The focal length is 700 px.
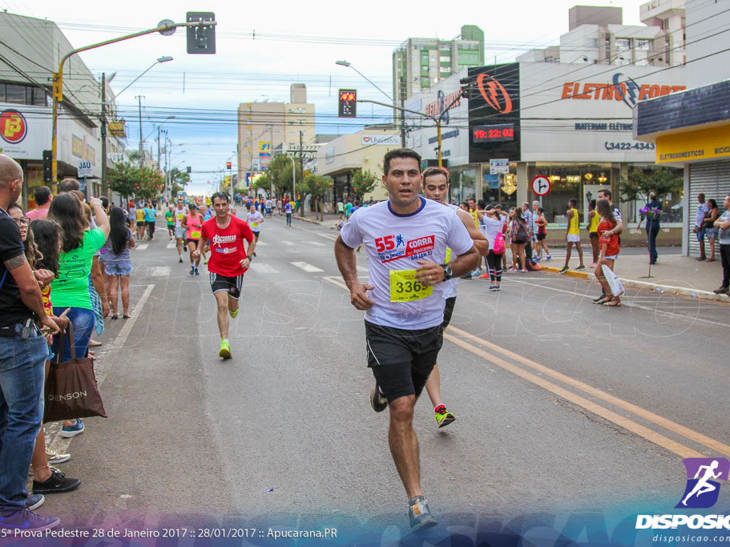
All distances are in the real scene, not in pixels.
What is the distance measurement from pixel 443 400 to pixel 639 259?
1714 centimetres

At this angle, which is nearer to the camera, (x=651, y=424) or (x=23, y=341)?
(x=23, y=341)

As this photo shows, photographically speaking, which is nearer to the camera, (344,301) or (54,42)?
(344,301)

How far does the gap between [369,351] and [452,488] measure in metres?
1.00

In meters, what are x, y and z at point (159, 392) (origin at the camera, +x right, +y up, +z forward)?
(-1.93, -1.12, 6.62)

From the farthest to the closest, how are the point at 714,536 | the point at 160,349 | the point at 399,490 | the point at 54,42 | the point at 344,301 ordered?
the point at 54,42 → the point at 344,301 → the point at 160,349 → the point at 399,490 → the point at 714,536

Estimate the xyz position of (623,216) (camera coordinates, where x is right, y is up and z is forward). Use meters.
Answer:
(14.20, 3.13, 38.24)

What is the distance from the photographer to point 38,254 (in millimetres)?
4313

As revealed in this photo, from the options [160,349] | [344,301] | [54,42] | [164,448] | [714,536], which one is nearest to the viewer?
[714,536]

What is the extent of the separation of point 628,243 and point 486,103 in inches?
463

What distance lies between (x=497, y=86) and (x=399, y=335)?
36.5m

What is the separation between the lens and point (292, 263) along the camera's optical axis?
21208mm

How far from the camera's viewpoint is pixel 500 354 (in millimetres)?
8023

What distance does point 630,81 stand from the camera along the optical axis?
3913cm

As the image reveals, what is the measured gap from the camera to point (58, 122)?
33.9 metres

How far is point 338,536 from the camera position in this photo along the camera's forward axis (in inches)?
143

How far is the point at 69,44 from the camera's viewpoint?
135 ft

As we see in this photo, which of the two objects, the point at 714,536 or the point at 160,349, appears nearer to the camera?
the point at 714,536

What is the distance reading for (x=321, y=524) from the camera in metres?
3.78

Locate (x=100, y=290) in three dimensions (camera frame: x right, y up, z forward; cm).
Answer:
(-380, -24, 1015)

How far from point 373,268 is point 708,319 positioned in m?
8.70

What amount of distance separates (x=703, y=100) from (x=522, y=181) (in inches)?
752

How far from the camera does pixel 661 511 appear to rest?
3.85 meters
